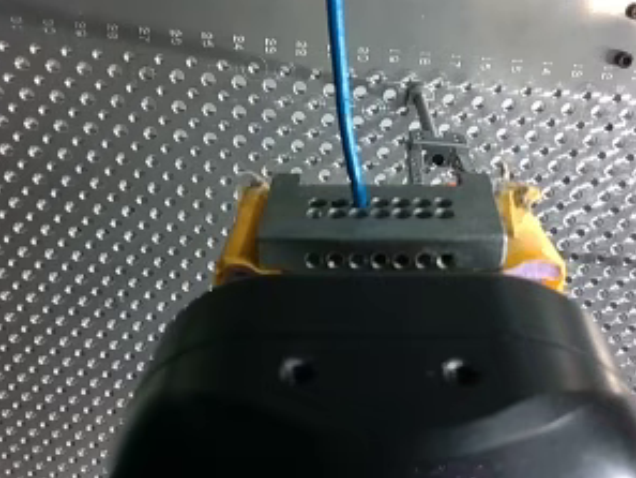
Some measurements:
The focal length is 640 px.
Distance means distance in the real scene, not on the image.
[INFO] the spot at x=191, y=118 to the spot at x=131, y=172 straight line: 6.1 cm
[INFO] est. distance the spot at x=110, y=148 to the spot at x=555, y=204: 31.8 cm
[INFO] nearest to cam (the spot at x=110, y=148|the spot at x=71, y=451): The spot at x=110, y=148
[INFO] measured depth of the spot at x=568, y=103: 42.1 cm
[INFO] depth of the spot at x=555, y=204: 45.5 cm
[INFO] sensor-to-spot at x=191, y=118 distance: 44.3 cm
